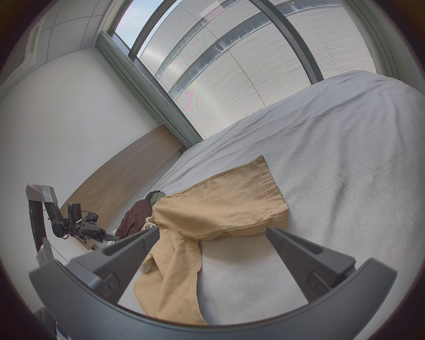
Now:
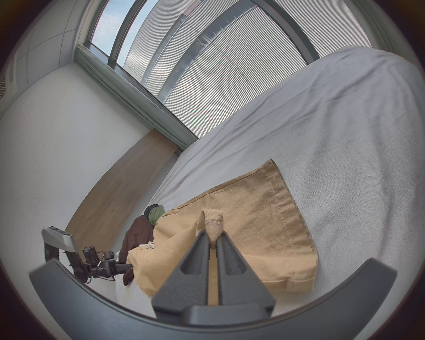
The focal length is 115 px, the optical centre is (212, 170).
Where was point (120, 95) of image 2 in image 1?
[136, 87]
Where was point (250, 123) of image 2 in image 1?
[251, 130]
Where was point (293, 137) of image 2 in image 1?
[281, 142]
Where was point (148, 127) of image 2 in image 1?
[157, 122]
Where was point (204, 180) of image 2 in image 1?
[206, 171]
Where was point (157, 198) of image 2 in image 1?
[159, 186]
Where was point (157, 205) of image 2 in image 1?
[159, 191]
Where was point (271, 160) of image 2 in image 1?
[261, 155]
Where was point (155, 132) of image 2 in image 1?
[163, 127]
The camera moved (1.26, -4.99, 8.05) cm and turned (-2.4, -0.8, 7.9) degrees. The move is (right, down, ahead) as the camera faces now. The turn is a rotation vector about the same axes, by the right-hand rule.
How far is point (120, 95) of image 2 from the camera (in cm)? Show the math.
Match in image 1: (136, 87)
Lens distortion: too large to triangulate
Depth by eye ~ 97.2 cm
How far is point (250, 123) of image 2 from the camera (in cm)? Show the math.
Match in image 1: (251, 130)
Lens distortion: small
Without the rotation = (251, 130) rotated by (2.4, 0.8, -7.9) degrees = (247, 119)
Shift in y = 119 - 123 = -4 px, too small to triangulate
Depth by eye ~ 47.3 cm
